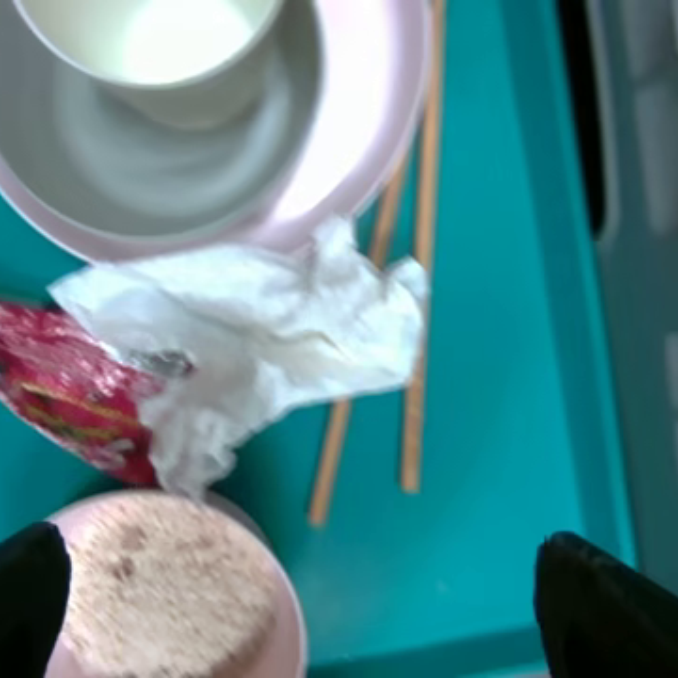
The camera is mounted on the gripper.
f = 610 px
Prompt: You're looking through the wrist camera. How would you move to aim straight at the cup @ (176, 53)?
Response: left 3.4 centimetres, then up 7.0 centimetres

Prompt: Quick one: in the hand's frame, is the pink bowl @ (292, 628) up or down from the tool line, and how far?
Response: down 13.8 centimetres

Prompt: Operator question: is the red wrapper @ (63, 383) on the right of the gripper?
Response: no

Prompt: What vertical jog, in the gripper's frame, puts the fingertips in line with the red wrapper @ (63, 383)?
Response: down 5.2 centimetres

